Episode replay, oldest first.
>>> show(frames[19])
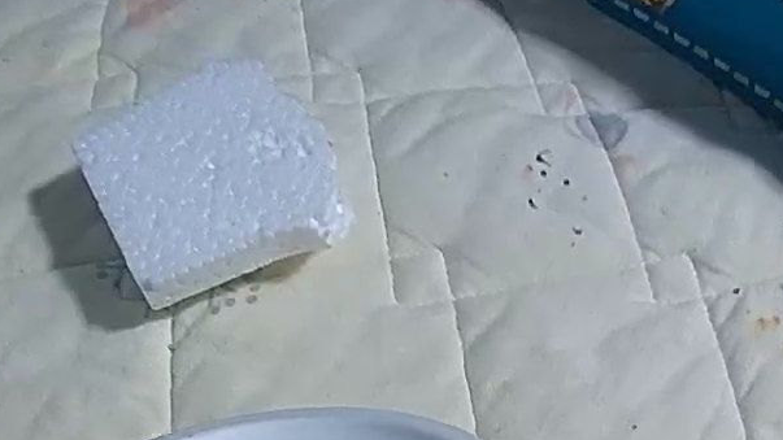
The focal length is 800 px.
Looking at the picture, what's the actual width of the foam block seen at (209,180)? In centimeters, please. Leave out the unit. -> 6.4
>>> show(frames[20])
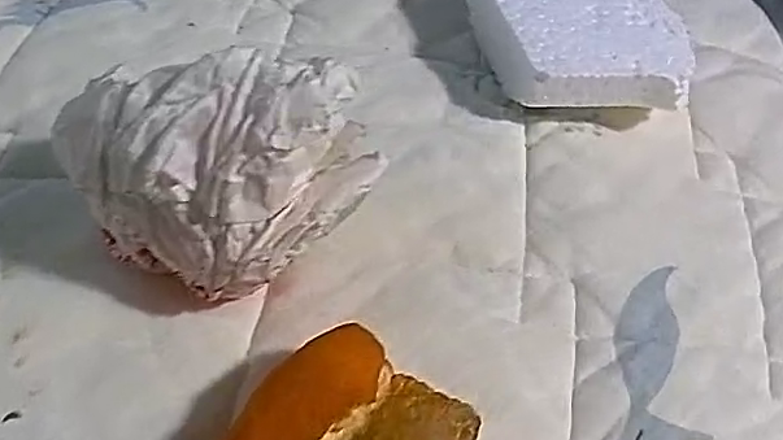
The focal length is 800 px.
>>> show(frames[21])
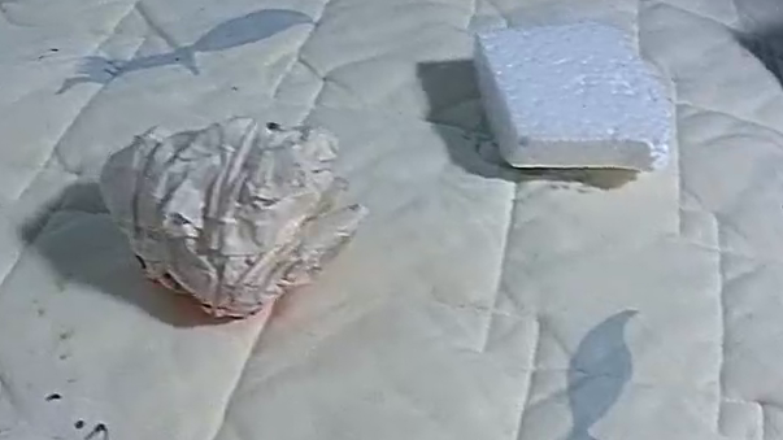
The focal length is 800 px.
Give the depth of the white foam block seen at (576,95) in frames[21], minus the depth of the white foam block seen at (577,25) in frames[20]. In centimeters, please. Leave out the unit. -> 3.6
